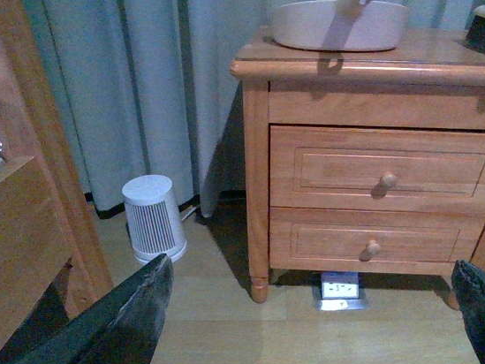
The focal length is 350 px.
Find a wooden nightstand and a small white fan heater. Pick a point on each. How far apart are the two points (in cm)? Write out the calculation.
Wooden nightstand: pixel (391, 160), depth ≈ 54.8 cm
Small white fan heater: pixel (152, 210), depth ≈ 77.8 cm
Offset in the image plane ≈ 46.5 cm
Depth offset = 77.8 − 54.8 = 23.0 cm
Total distance = √(offset in the image plane² + depth offset²) = √(46.5² + 23.0²) = 51.9 cm
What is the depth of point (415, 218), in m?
0.603
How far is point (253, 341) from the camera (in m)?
0.666
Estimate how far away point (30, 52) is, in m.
0.418
